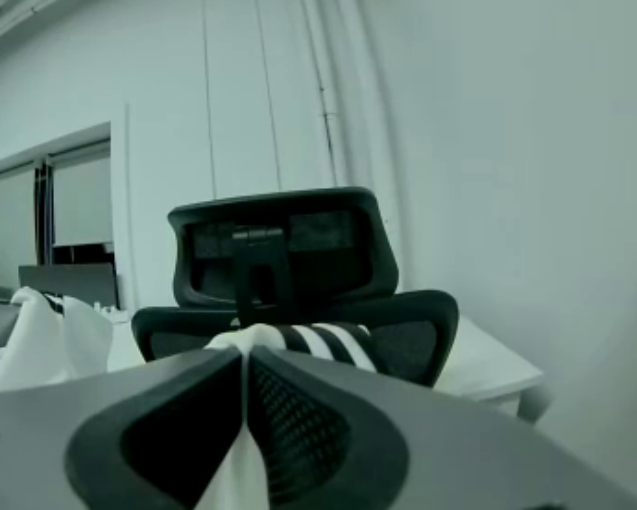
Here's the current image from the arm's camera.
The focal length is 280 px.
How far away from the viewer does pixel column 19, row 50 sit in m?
0.984m
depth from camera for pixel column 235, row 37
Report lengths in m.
1.101m
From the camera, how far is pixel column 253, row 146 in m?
1.166m
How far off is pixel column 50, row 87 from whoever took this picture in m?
1.053m
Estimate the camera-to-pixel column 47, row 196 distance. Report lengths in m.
1.263m
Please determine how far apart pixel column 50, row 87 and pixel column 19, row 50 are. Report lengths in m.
0.722m
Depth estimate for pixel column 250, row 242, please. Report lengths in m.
0.299m
